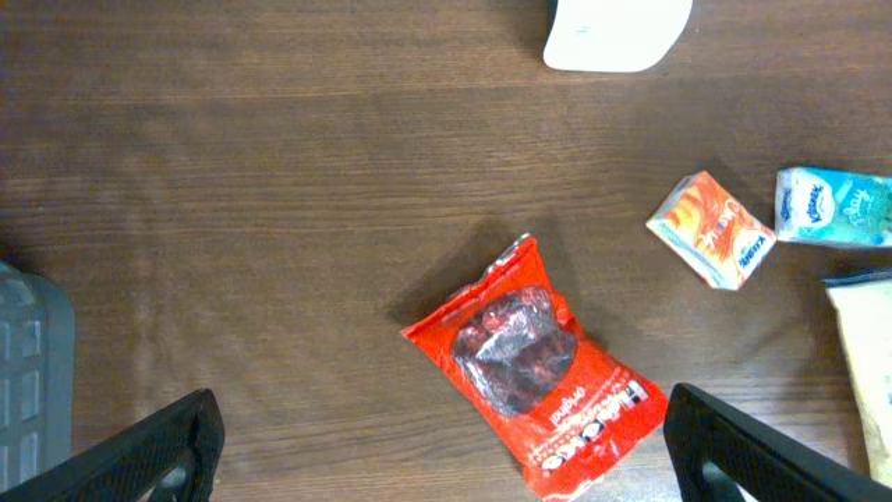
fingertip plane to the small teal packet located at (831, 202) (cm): 24.4
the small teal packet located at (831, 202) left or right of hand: right
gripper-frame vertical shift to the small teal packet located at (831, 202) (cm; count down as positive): 4.1
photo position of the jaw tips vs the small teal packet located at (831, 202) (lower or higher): lower
